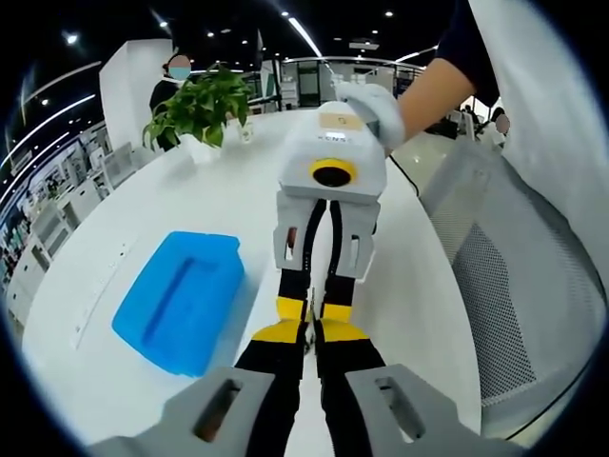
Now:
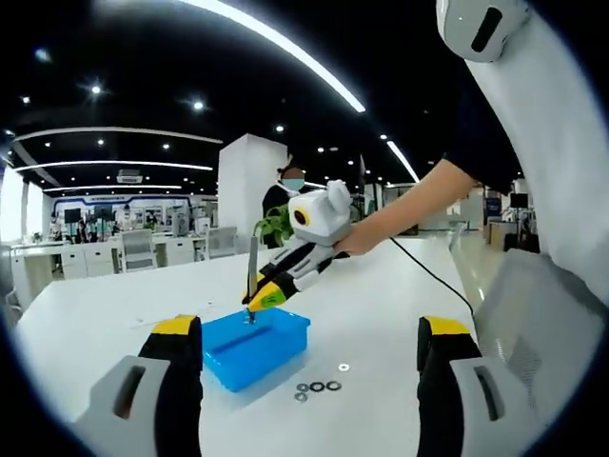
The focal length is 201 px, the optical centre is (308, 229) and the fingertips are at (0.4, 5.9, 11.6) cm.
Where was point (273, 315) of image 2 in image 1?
[188, 242]
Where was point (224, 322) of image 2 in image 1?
[145, 278]
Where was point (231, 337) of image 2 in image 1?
[158, 297]
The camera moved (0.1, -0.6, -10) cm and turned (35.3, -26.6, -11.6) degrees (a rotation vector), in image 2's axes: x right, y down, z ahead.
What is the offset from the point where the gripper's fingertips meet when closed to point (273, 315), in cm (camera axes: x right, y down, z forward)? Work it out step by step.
Same point in image 1: (188, 242)
Lens distortion: too large to triangulate
Estimated depth ≈ 34.5 cm
Right of the camera ≈ -6.5 cm
Down from the camera ≈ 16.1 cm
From the fingertips = (right, down, depth) − fingertips = (-6.5, 16.1, 34.5) − (0.4, 5.9, 11.6) = (-6.9, 10.2, 22.9) cm
Would closing now pinch that exact spot? no
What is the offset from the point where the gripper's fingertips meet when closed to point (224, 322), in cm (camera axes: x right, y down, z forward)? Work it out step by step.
Same point in image 1: (145, 278)
Lens distortion: too large to triangulate
Estimated depth ≈ 29.4 cm
Right of the camera ≈ -14.3 cm
Down from the camera ≈ 15.8 cm
From the fingertips = (right, down, depth) − fingertips = (-14.3, 15.8, 29.4) − (0.4, 5.9, 11.6) = (-14.7, 9.9, 17.8) cm
Would closing now pinch that exact spot? no
